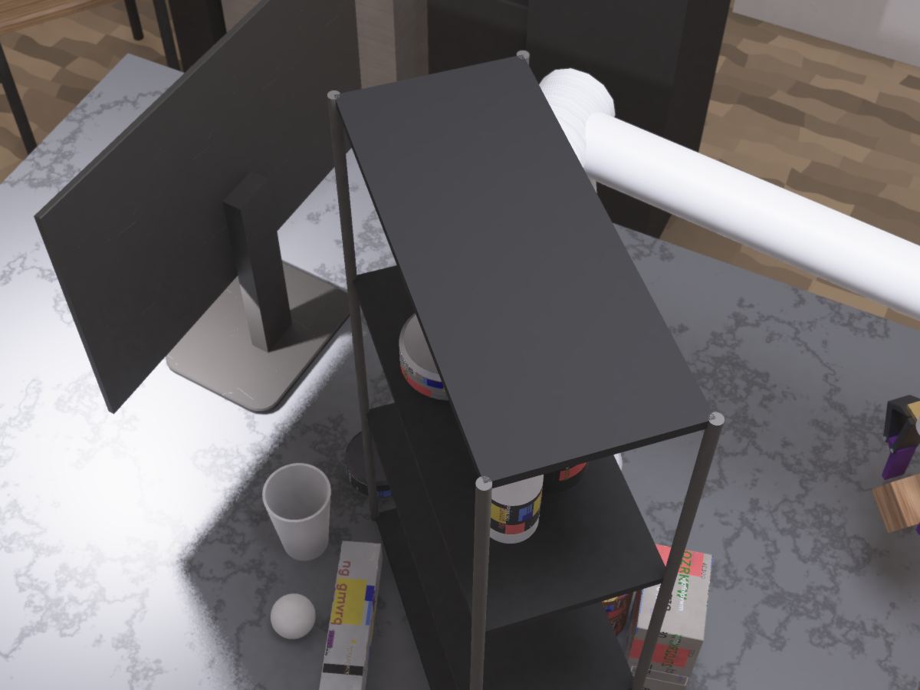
Seen from the camera, the monitor at <211, 215> lies at a depth of 1.45 metres.
The box at <676, 623> is at a depth of 1.27 metres.
The direct distance between the box at <676, 623> and the monitor at <211, 215> works out to 0.67 metres.
The segment joining the point at <743, 103> and the point at <281, 468> has a length of 2.25 metres.
Of the point at <642, 520> and the cup at <297, 502>, the one sitting further away is the cup at <297, 502>.
